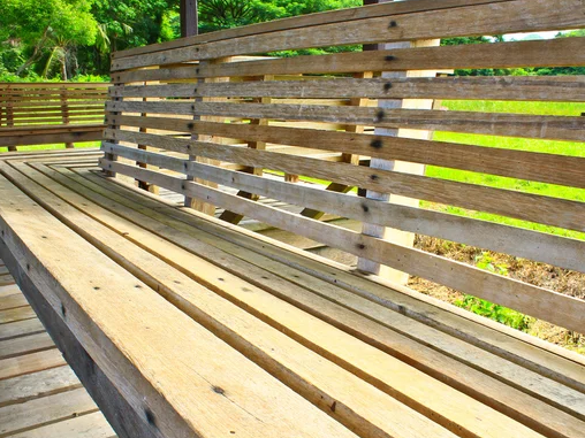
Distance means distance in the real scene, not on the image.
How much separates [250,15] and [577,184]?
33012 millimetres

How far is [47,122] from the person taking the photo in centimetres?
1028

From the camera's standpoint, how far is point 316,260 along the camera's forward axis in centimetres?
272

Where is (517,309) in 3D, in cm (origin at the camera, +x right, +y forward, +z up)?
(70, 186, -28)

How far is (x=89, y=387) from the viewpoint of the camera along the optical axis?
6.04 ft

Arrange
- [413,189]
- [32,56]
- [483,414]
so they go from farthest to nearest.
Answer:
[32,56] → [413,189] → [483,414]

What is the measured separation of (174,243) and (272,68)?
3.18ft

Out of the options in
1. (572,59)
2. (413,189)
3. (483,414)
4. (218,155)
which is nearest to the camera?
(483,414)

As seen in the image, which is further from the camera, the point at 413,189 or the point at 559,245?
the point at 413,189

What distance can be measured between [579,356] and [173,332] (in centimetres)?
118

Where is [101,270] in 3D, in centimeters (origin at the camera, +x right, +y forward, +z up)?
(-69, 222, -19)

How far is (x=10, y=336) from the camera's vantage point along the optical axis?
133 inches

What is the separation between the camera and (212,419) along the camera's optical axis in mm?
1212

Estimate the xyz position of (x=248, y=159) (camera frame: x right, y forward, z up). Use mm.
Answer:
(-227, 3111, 307)

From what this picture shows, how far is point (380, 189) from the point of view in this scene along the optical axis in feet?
7.57

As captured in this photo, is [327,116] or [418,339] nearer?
[418,339]

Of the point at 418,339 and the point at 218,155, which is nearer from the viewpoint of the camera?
the point at 418,339

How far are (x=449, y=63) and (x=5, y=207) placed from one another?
2442mm

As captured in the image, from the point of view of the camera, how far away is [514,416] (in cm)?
139

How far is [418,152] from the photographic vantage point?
218 cm

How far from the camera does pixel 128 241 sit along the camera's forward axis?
9.04 feet

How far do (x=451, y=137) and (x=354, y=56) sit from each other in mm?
11620

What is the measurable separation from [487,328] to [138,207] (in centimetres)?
244
